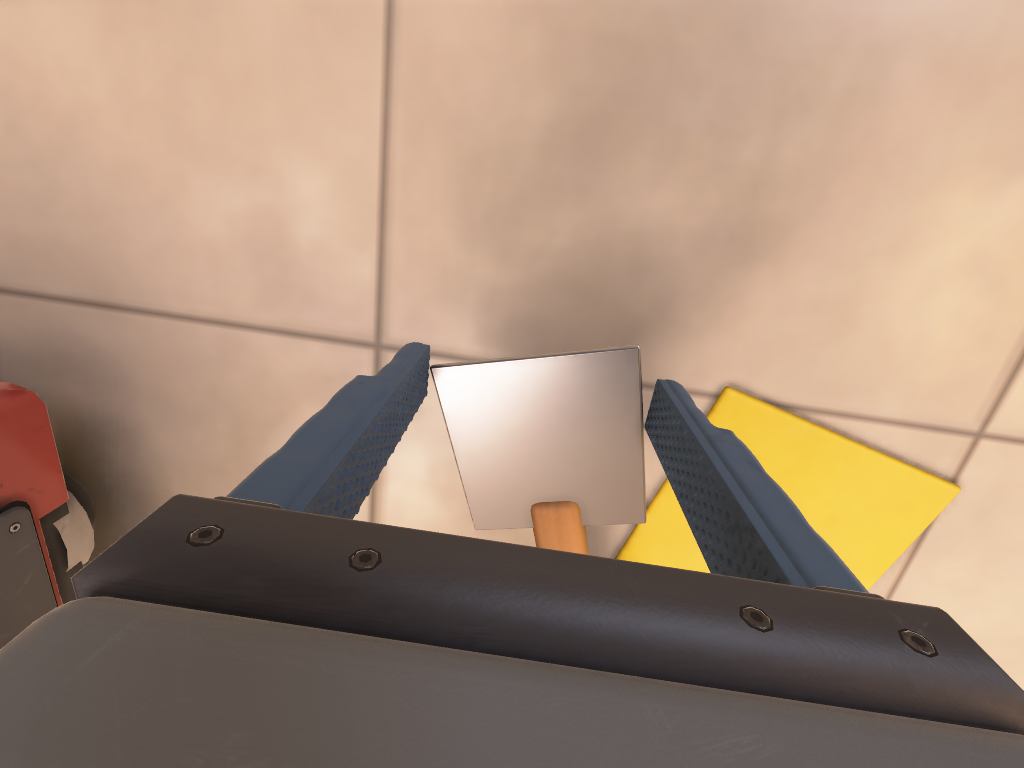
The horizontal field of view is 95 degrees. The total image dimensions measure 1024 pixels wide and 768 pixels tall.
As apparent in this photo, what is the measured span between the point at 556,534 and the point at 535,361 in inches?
3.89

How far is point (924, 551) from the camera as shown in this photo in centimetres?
30.1

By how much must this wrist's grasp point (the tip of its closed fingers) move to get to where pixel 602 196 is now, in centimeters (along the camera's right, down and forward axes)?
(3.3, -9.5, 2.9)

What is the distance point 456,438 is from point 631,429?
81 mm

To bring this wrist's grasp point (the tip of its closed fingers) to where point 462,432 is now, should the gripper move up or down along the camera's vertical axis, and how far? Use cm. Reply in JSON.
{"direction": "down", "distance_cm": 2.2}

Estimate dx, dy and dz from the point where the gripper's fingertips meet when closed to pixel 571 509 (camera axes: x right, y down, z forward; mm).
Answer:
(17, 61, 26)

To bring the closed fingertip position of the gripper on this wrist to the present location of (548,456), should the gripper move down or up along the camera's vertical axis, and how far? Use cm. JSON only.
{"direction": "down", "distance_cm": 3.3}

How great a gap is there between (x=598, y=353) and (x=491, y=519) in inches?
4.30

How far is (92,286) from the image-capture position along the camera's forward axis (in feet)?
0.88

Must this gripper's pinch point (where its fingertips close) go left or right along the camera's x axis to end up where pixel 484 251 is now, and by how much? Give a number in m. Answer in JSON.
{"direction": "left", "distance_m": 0.027}

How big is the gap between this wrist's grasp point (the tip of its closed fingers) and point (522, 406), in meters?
0.01

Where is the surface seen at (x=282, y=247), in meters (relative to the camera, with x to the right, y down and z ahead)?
(-0.124, -0.074, 0.254)

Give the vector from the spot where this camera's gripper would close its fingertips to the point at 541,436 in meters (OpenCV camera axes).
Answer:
(0.001, 0.023, 0.009)

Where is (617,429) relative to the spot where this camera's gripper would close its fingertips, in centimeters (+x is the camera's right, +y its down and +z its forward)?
(3.5, 1.9, 0.2)

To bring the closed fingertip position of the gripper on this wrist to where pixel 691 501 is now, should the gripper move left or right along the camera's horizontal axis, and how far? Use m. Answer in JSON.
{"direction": "right", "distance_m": 0.044}

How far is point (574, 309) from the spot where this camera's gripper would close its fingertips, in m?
0.07

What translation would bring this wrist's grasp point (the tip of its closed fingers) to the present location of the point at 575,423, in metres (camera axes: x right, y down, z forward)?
(0.016, 0.017, 0.003)

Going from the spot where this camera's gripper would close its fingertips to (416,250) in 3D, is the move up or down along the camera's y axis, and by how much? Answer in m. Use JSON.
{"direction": "up", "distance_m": 0.072}

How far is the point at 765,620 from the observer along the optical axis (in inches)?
2.72

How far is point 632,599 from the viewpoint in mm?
70
